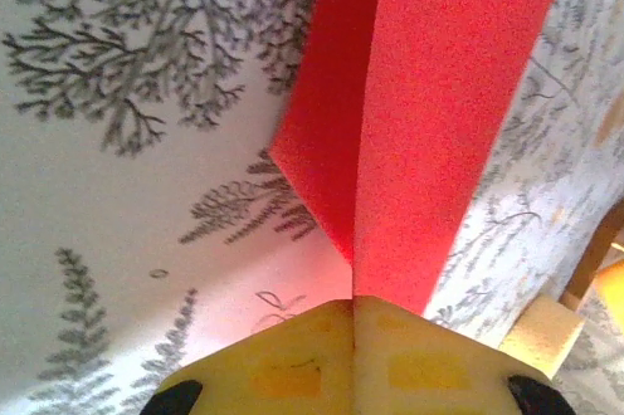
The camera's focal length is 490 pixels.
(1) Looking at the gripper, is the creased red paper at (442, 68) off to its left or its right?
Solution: right
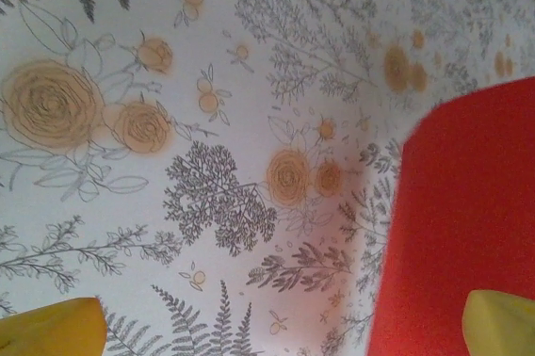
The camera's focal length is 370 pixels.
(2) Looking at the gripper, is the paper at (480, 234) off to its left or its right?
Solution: right
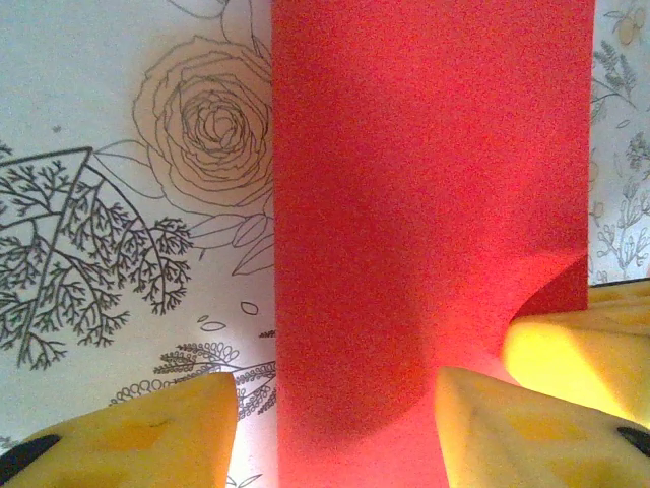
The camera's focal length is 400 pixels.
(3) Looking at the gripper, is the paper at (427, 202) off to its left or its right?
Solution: right
